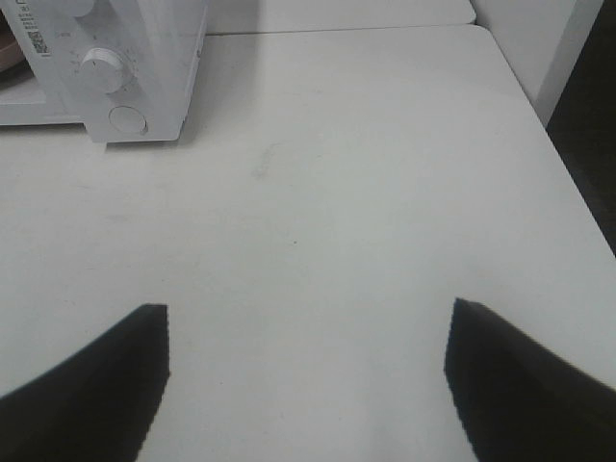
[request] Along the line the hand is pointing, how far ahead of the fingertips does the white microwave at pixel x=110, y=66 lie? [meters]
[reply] 0.352 m
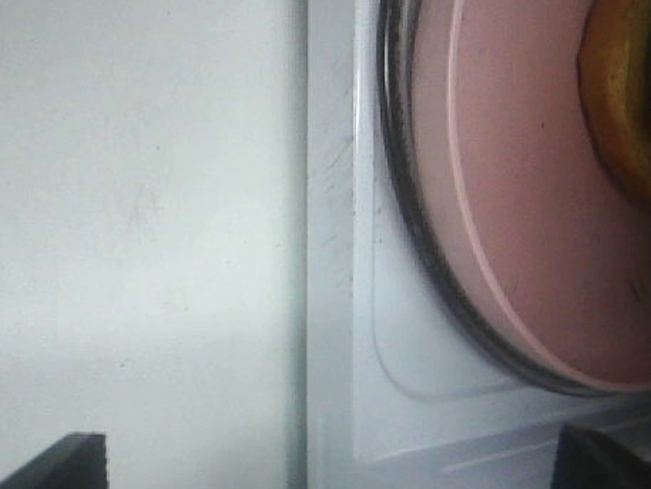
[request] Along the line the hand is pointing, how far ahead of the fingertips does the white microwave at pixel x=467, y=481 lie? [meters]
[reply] 0.084 m
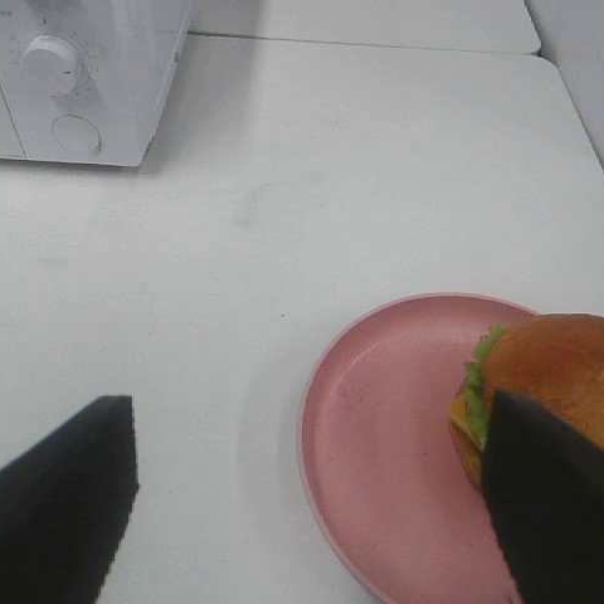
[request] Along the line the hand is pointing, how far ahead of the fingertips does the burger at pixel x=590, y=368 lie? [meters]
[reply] 0.138 m
